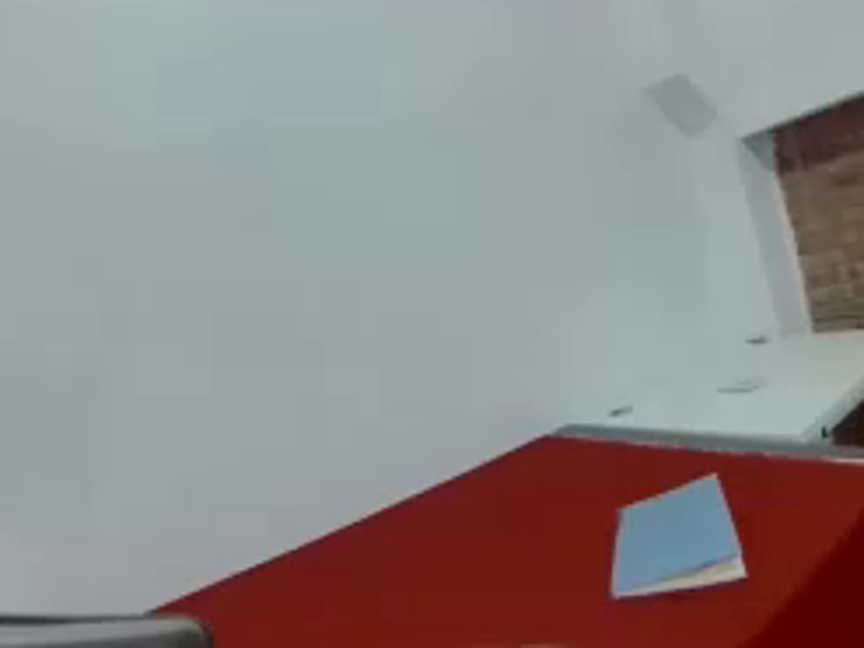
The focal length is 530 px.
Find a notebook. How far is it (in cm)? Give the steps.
Position in the image: (680, 537)
Opposite edges: (616, 548), (733, 527)
Span in pixels = sqrt((733 - 616)^2 + (548 - 527)^2) = 119 px
Physical span: about 14.7 cm
Distance = focal length * physical span / span in pixels = 530 * 14.7 / 119 = 65.5 cm
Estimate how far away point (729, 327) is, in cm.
173.0
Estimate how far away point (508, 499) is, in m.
0.958
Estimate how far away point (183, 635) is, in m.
0.133
